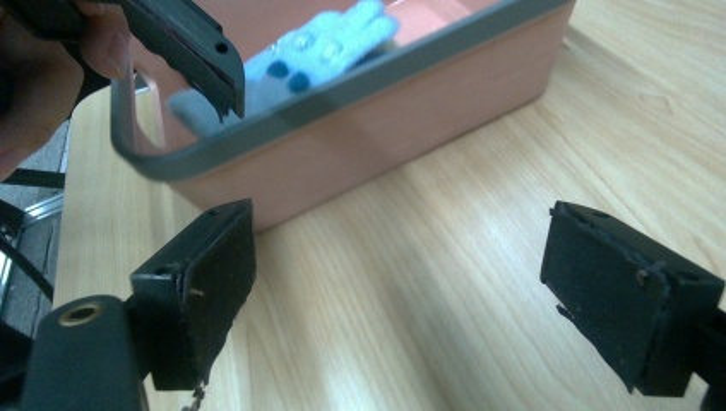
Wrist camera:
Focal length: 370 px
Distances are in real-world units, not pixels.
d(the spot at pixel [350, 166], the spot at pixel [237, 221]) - 146 millimeters
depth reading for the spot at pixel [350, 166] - 221 millimeters
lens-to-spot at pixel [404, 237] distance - 218 millimeters
